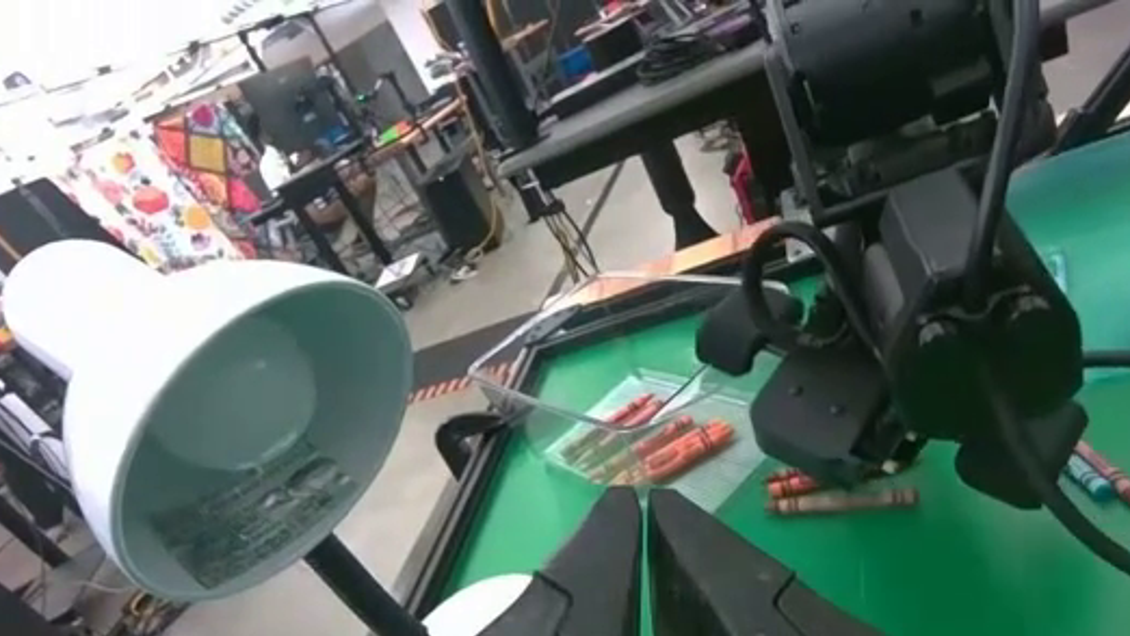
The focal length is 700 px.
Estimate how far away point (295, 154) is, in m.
3.88
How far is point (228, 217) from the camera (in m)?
4.88
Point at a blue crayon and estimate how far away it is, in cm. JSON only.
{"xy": [1105, 489], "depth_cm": 34.1}
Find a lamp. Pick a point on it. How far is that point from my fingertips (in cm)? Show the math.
Where the fingertips would meet: at (644, 518), depth ≈ 11.0 cm
Lamp: at (133, 327), depth ≈ 22.0 cm
Forward = object depth - fingertip depth = 22.0 - 11.0 = 11.0 cm
Right of the fingertips ≈ -15.1 cm
Down from the fingertips ≈ -4.1 cm
Total distance = √(forward² + right² + down²) = √(11.0² + (-15.1)² + (-4.1)²) = 19.1 cm
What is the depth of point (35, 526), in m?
3.02
